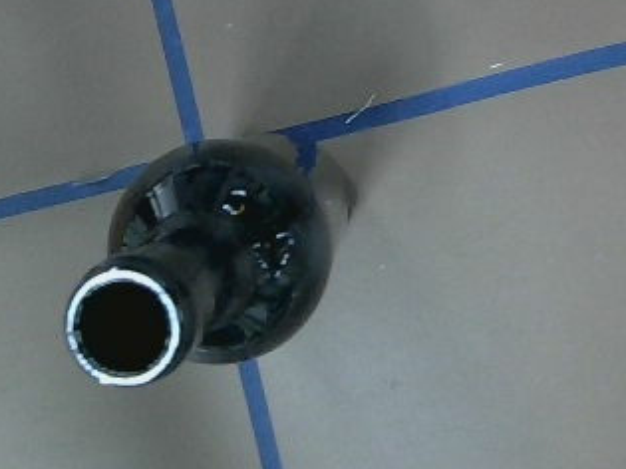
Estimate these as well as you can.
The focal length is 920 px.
Input: Looking at this photo, what's the depth of the spot at 30,24 (inches)? No need to be exact. Answer in a sentence.
Output: It's about 17 inches away.
Input: please estimate depth for the spot at 338,191
Report lengths in inches. No need to be exact. Tell me briefly.
Output: About 17 inches.
Input: Please tell me the depth of the spot at 388,110 as seen from the camera. Report lengths in inches. No need to be exact. Answer in a sentence.
Output: It's roughly 17 inches from the lens.
Input: Is the spot at 483,430 less than 35 inches away from where the picture was taken? Return a boolean.
Output: True
Input: What's the length of the vector from the spot at 62,354 to the spot at 388,110 (inches)? No need to be exact. Answer in a sentence.
Output: It's about 8 inches.
Input: Camera-to-spot at 211,20 range (inches)? No need to be exact. Answer in a sentence.
Output: That's 17 inches.
Input: Give me the depth of the spot at 285,26. Report lengths in inches. No need to be exact. Tell me briefly.
Output: 17 inches or so.
